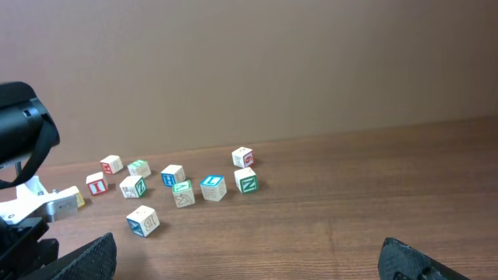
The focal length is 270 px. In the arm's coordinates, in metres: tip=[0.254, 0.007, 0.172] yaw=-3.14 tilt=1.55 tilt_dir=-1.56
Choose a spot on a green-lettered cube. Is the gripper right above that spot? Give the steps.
Green-lettered cube: at (182, 188)
Going straight down, the gripper lands: below the image
Offset right in the image ≈ -0.133 m
Offset up in the image ≈ 0.301 m
Image right, in the arm's axes = (cos(yaw), sin(yaw)) = (cos(-3.14), sin(-3.14)) = (-1.000, -0.002)
Image up, in the arm's axes = (-sin(yaw), cos(yaw)) = (0.002, -1.000)
Move = offset right × image right + offset up × image up = -0.133 × (-1.000, -0.002) + 0.301 × (0.002, -1.000) = (0.134, -0.301) m
Goal = tip + move = (0.254, 0.007) + (0.134, -0.301) = (0.388, -0.294) m
Distance to move = √(0.134² + (-0.301)²) = 0.329 m
Lined up (within 0.02 m)? 0.329 ≥ 0.02, so no
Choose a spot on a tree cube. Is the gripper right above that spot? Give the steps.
Tree cube: at (246, 176)
Going straight down, the gripper lands: below the image
Offset right in the image ≈ -0.028 m
Offset up in the image ≈ 0.318 m
Image right, in the arm's axes = (cos(yaw), sin(yaw)) = (cos(-3.14), sin(-3.14)) = (-1.000, -0.002)
Image up, in the arm's axes = (-sin(yaw), cos(yaw)) = (0.002, -1.000)
Move = offset right × image right + offset up × image up = -0.028 × (-1.000, -0.002) + 0.318 × (0.002, -1.000) = (0.029, -0.318) m
Goal = tip + move = (0.254, 0.007) + (0.029, -0.318) = (0.283, -0.311) m
Distance to move = √(0.029² + (-0.318)²) = 0.319 m
Lined up (within 0.02 m)? 0.319 ≥ 0.02, so no
